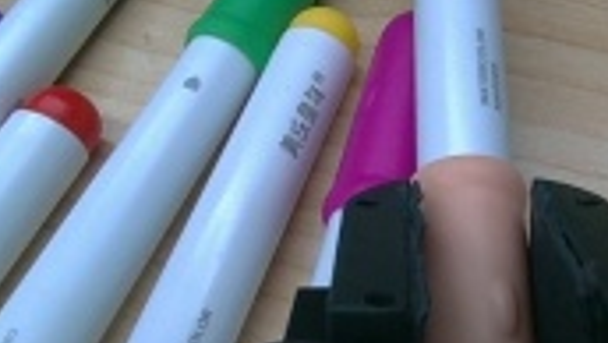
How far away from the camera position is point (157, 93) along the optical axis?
151 millimetres

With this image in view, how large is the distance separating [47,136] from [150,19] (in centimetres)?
4.5

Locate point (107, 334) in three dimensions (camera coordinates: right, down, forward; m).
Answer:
(-0.032, 0.028, 0.135)

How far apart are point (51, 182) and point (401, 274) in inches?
3.62

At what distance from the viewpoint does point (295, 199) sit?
13.9 cm

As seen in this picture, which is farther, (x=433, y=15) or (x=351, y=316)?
(x=433, y=15)

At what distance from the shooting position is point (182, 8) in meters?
0.180

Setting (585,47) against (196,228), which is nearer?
(196,228)

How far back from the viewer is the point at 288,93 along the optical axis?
0.475 feet

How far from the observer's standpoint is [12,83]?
6.27 inches

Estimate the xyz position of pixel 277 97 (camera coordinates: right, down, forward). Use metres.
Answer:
(-0.004, -0.014, 0.144)

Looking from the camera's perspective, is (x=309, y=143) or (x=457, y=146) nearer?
(x=457, y=146)

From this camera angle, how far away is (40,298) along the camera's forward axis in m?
0.127

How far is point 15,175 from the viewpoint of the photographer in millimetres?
142

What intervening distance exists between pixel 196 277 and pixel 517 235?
56 mm

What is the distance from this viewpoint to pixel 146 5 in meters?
0.183

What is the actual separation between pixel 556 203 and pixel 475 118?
0.018 m

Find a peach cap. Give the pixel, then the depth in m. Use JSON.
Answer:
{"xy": [475, 284], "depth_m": 0.084}
